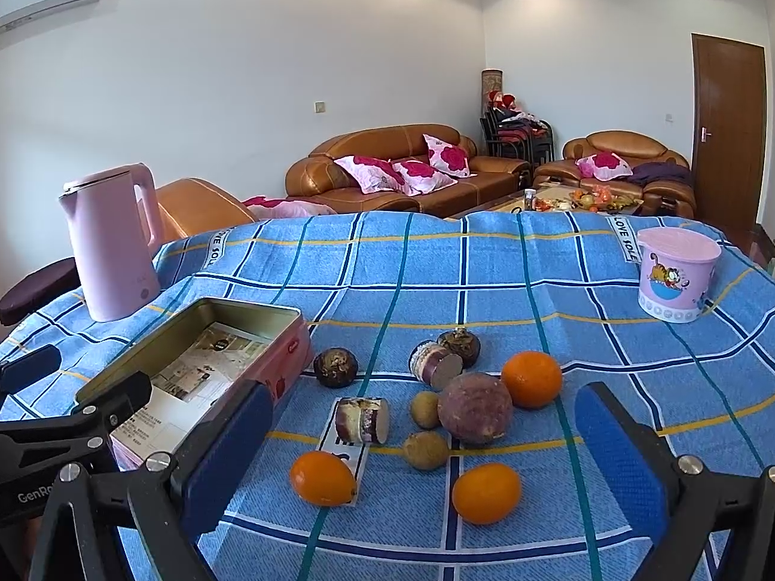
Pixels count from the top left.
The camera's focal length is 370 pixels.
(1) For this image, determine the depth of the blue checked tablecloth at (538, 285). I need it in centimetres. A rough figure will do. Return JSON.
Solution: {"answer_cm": 42}
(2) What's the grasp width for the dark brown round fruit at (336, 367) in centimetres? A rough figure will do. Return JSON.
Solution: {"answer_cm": 4}
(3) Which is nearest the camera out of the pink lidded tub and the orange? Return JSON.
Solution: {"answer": "orange"}
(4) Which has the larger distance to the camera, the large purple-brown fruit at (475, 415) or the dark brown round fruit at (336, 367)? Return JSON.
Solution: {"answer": "dark brown round fruit"}
